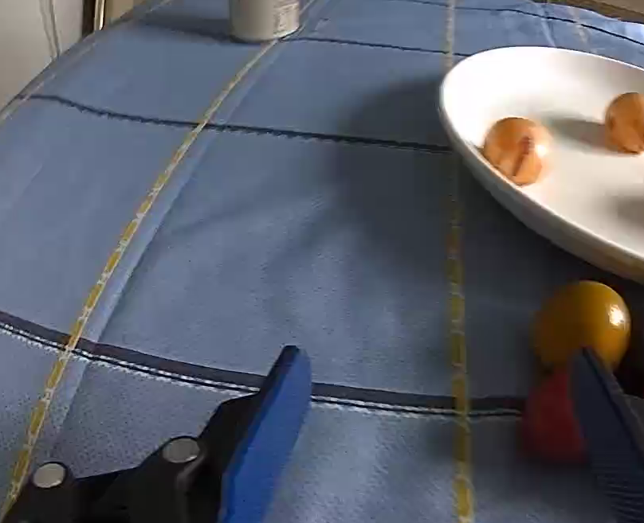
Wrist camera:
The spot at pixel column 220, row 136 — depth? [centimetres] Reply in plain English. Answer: The range from the camera to the spot at pixel column 220, row 136 is 28.9 cm.
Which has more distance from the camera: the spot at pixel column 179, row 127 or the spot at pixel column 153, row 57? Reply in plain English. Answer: Between the spot at pixel column 153, row 57 and the spot at pixel column 179, row 127, the greater distance from the camera belongs to the spot at pixel column 153, row 57.
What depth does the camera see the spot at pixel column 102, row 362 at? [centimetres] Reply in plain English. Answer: From the lens, the spot at pixel column 102, row 362 is about 18.1 cm away.
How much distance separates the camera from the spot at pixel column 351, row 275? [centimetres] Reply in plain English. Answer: From the viewpoint of this photo, the spot at pixel column 351, row 275 is 21.2 cm away.
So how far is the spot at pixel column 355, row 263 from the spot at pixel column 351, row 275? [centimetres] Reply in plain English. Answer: The segment joining the spot at pixel column 355, row 263 and the spot at pixel column 351, row 275 has a length of 0.7 cm.
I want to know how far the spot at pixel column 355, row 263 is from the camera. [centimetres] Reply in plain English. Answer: The range from the camera to the spot at pixel column 355, row 263 is 21.6 cm.
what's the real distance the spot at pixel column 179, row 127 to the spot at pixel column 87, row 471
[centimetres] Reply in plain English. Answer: The vector from the spot at pixel column 179, row 127 to the spot at pixel column 87, row 471 has a length of 21.4 cm.
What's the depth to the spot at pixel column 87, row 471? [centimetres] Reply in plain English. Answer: The spot at pixel column 87, row 471 lies at roughly 14.9 cm from the camera.
